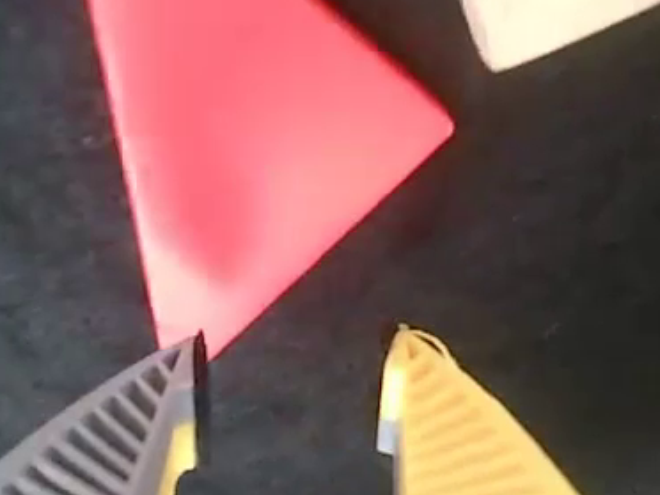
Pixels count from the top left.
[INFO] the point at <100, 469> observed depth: 95 millimeters
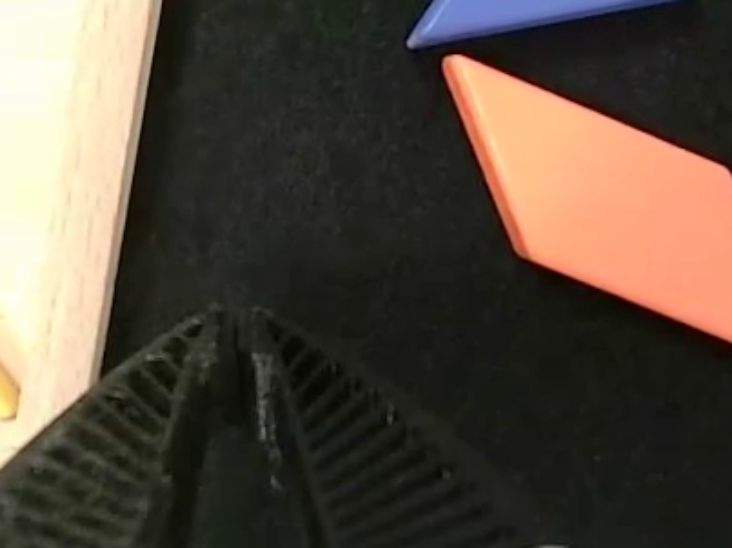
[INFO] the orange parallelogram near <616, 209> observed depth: 136 millimeters
